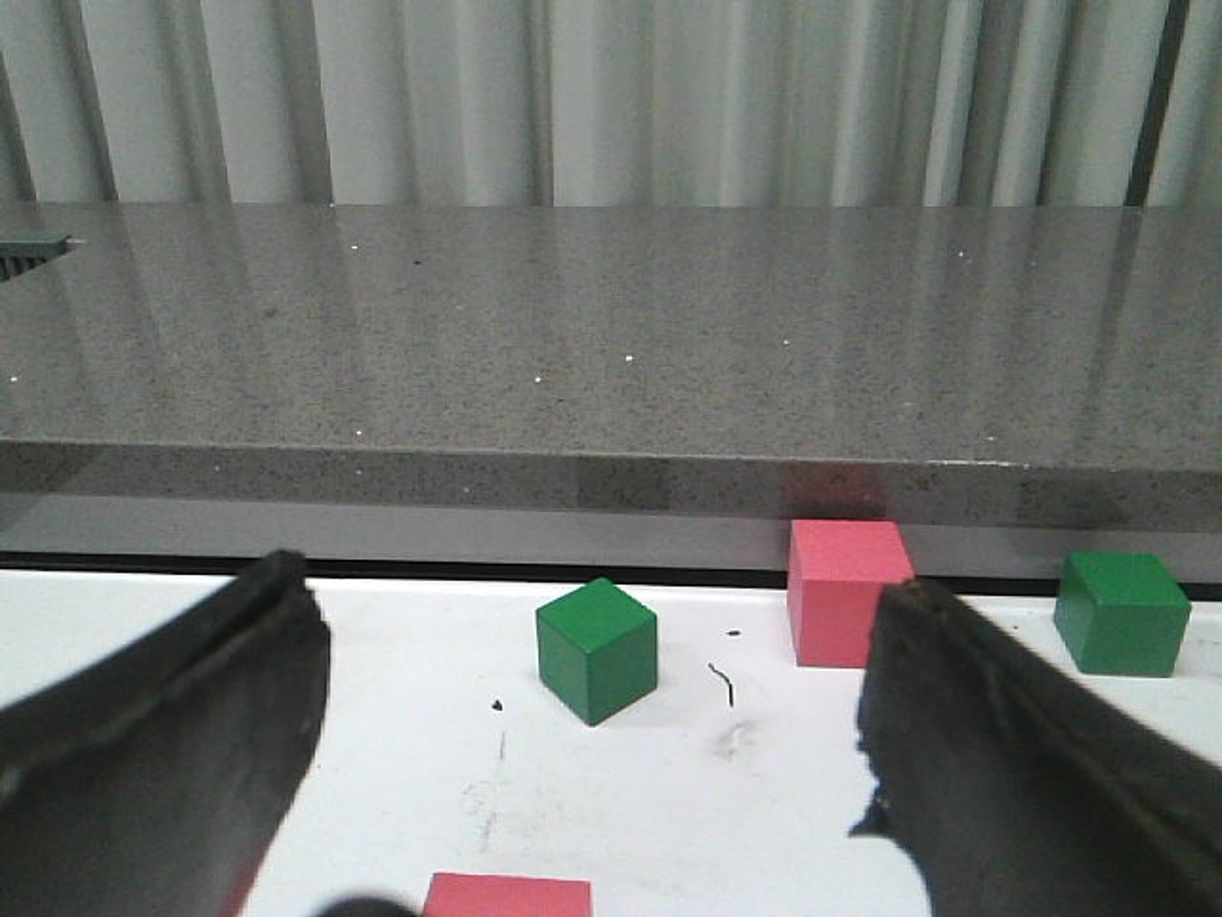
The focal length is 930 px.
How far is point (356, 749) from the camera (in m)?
0.480
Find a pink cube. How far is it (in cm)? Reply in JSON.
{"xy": [842, 562], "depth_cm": 51.6}
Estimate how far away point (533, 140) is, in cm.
116.3
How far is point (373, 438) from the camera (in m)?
0.586
